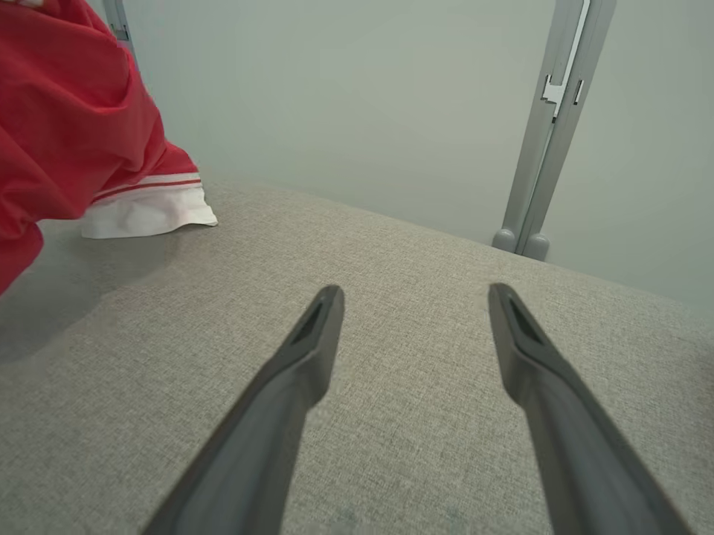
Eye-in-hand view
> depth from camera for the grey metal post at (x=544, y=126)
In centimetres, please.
about 52.4 cm
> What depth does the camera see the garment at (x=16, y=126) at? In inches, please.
about 8.2 in
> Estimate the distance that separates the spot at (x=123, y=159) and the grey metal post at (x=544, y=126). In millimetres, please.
about 530 mm
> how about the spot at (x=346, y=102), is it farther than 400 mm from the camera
yes
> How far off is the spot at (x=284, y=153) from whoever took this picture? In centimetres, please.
about 81.3 cm
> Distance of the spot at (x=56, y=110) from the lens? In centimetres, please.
about 21.6 cm
